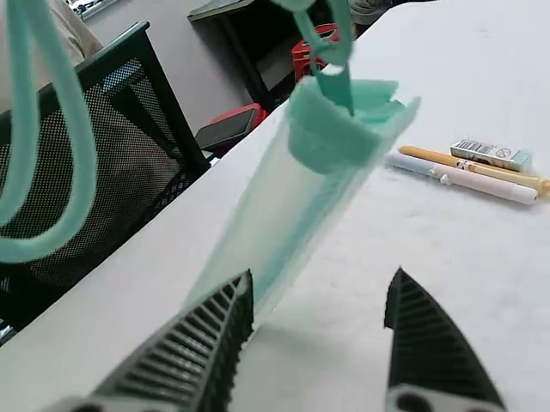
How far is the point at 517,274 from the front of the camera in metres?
0.222

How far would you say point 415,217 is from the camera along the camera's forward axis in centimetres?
28.6

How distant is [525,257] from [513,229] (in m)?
0.021

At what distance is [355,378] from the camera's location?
22.6 centimetres

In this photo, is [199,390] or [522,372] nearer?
[199,390]

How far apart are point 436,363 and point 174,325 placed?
63mm

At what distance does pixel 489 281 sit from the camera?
22.7 cm

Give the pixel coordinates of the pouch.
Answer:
(292, 215)

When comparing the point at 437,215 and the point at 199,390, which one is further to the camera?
the point at 437,215

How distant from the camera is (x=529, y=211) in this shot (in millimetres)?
244

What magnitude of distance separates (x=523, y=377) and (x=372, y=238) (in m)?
0.130

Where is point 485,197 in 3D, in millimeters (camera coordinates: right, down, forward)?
(143, -4, 266)

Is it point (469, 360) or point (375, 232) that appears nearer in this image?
point (469, 360)

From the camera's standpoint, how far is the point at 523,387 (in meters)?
0.180

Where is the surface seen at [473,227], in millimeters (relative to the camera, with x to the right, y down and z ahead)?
(129, 15, 256)

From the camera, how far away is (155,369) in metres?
0.085

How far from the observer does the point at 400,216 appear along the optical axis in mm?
293

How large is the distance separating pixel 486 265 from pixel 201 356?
204mm
